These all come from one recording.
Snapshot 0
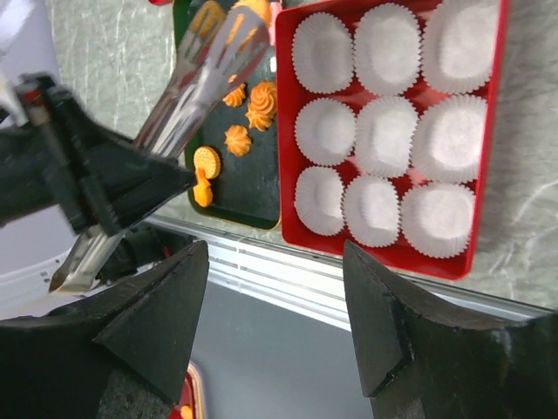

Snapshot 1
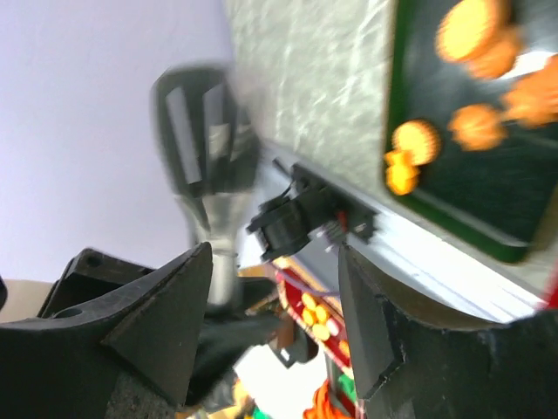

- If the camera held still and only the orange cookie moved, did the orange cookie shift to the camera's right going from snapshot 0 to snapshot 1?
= yes
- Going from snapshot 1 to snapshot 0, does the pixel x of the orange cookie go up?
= no
